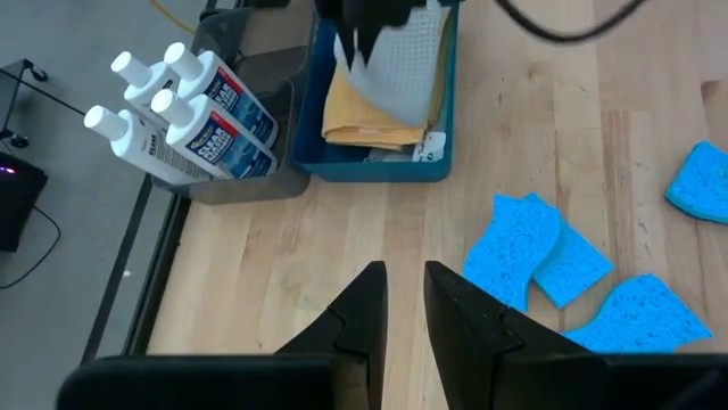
Would you say the grey cloth near (x=400, y=68) is less than 10 cm from the gripper's fingertips? no
distance from fingertips to the dark grey tray near (x=253, y=189)? 39 cm
